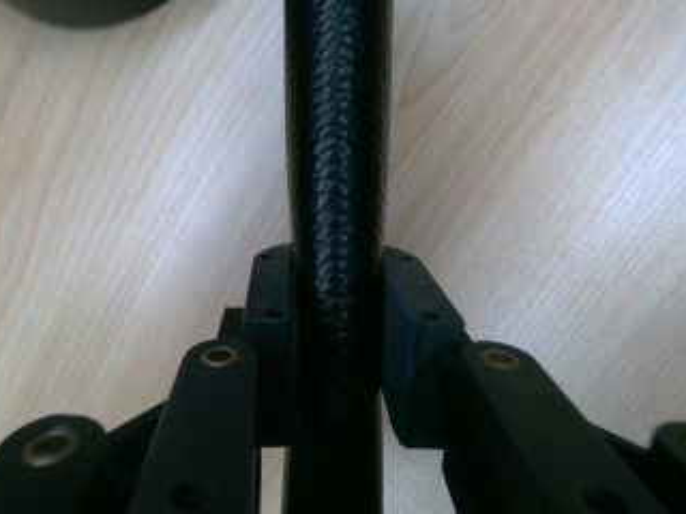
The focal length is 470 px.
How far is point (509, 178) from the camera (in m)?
0.16
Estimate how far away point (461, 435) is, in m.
0.07
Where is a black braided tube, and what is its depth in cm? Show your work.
Pixel: (339, 28)
Edges: (294, 257), (380, 257)
Span in pixels = 380 - 294 = 86 px
Real span ~ 1.8 cm
Depth = focal length * real span / span in pixels = 470 * 1.8 / 86 = 9.8 cm
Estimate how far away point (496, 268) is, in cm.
16.6
